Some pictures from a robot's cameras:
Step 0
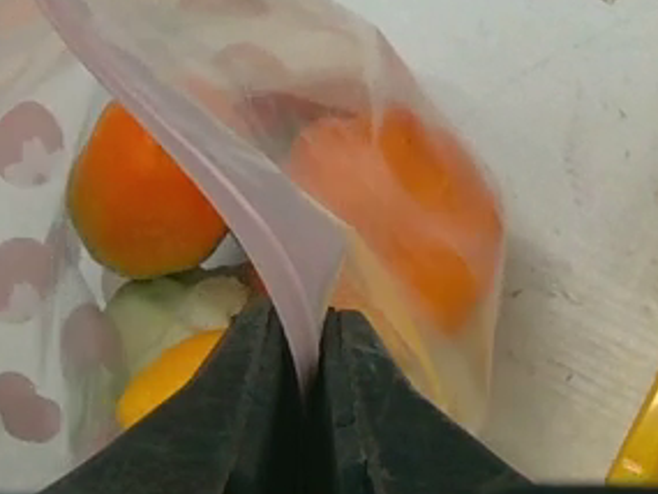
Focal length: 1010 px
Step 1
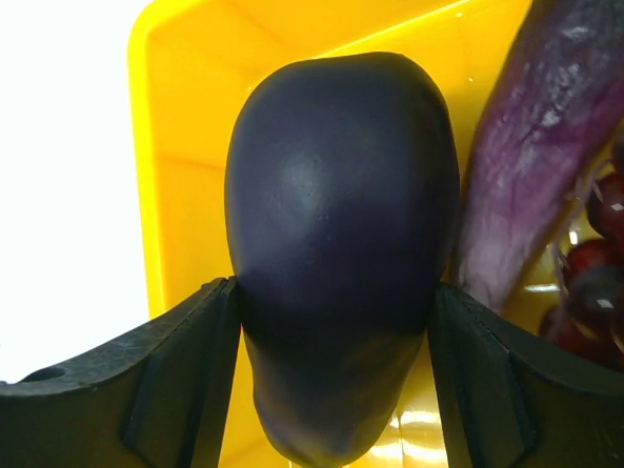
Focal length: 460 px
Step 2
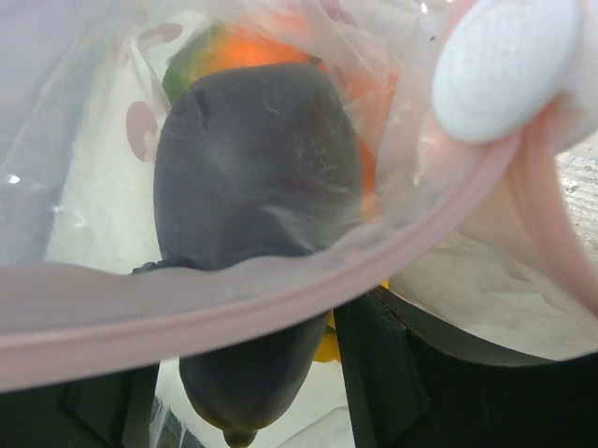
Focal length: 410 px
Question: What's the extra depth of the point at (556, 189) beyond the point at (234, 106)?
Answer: roughly 10.6 centimeters

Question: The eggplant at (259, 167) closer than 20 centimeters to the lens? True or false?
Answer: true

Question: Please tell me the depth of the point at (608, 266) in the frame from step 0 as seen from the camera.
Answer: roughly 39.0 centimeters

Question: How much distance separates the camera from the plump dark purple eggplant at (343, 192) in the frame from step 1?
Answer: roughly 11.0 centimeters

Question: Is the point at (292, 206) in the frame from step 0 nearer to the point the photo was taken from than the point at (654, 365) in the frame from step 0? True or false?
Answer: true

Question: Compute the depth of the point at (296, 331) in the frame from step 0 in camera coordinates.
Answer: roughly 12.4 centimeters

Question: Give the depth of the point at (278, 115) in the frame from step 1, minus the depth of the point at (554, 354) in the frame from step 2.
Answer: -10.1 centimeters

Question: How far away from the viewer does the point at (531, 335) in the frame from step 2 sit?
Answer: roughly 22.6 centimeters

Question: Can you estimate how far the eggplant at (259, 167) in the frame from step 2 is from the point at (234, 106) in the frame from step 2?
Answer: roughly 2.0 centimeters

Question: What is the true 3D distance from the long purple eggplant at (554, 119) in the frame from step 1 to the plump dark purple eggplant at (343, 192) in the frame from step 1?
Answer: roughly 6.8 centimeters

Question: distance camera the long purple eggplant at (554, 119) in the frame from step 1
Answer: roughly 12.6 centimeters

